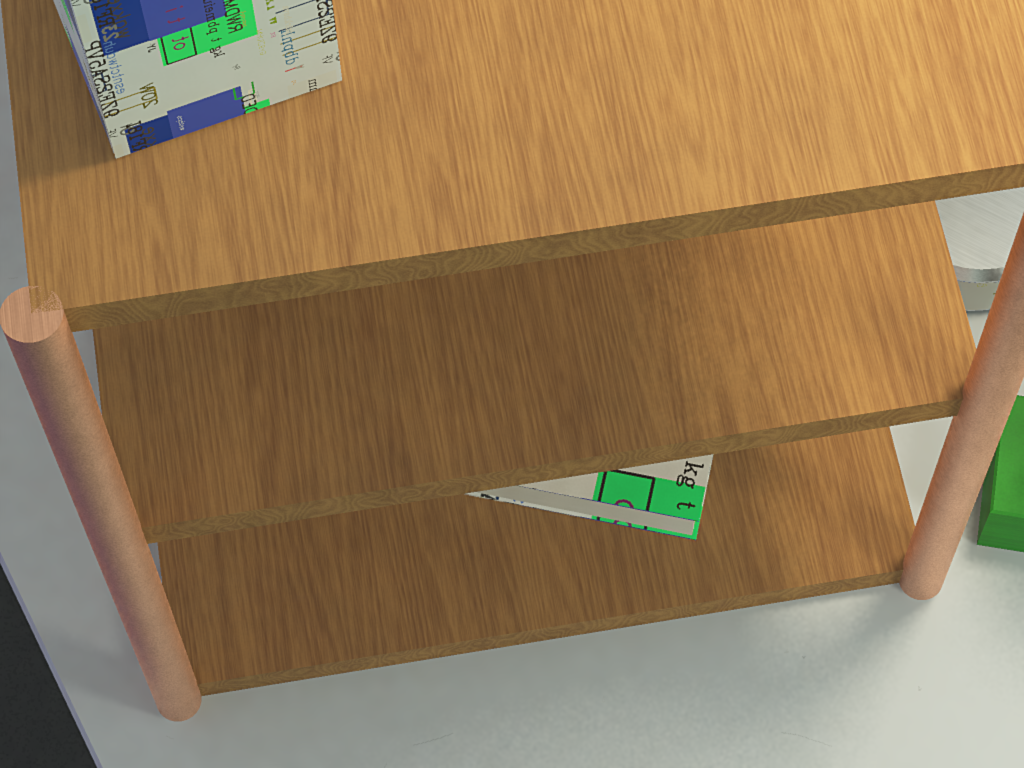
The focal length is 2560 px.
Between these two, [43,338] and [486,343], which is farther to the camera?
[486,343]

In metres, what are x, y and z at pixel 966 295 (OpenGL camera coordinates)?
(0.198, 0.039, -1.114)

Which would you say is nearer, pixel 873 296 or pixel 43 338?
pixel 43 338

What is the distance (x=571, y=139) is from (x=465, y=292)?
172mm

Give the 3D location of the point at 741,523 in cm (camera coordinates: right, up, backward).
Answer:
(9.6, -5.8, -107.2)

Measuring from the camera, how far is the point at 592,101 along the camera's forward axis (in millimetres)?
776

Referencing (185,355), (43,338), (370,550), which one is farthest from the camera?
(370,550)

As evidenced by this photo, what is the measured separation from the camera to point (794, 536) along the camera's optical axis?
1.069 meters

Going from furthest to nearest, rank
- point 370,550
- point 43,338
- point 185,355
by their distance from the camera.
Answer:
point 370,550 > point 185,355 > point 43,338

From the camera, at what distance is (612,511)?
41.90 inches

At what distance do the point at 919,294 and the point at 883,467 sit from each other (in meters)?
0.165

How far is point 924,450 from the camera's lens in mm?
1102

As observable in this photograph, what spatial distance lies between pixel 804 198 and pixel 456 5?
0.409 feet

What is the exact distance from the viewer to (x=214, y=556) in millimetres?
1067

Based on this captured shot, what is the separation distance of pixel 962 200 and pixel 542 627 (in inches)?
10.43

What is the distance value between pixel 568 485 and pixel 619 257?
0.148 metres

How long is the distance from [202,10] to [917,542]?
43.2 cm

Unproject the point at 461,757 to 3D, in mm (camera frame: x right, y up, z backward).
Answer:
(-21, -152, -1044)

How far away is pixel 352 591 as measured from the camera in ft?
3.477

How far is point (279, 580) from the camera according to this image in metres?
1.062

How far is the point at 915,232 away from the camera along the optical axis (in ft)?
3.096

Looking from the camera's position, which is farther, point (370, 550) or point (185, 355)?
point (370, 550)

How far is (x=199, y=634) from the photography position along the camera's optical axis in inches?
41.42
